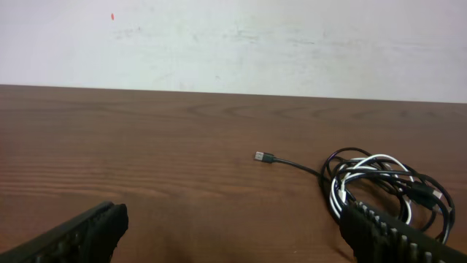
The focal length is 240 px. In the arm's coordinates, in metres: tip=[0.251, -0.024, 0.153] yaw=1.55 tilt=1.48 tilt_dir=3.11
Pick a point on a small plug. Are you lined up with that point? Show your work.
Small plug: at (265, 157)
Where the gripper would land if lowered vertically: below the image
Error right in the image ≈ 0.063 m
Error up in the image ≈ 0.246 m
Image right, in the arm's axes = (cos(yaw), sin(yaw)) = (cos(1.55), sin(1.55)) = (0.021, 1.000)
Image up, in the arm's axes = (-sin(yaw), cos(yaw)) = (-1.000, 0.021)
Move = error right · image right + error up · image up = 0.063 · (0.021, 1.000) + 0.246 · (-1.000, 0.021) = (-0.245, 0.068) m
Target = tip + move = (0.251, -0.024) + (-0.245, 0.068) = (0.006, 0.044) m
Distance to move = √((-0.245)² + 0.068²) = 0.254 m
Lined up (within 0.02 m)? 0.254 ≥ 0.02, so no
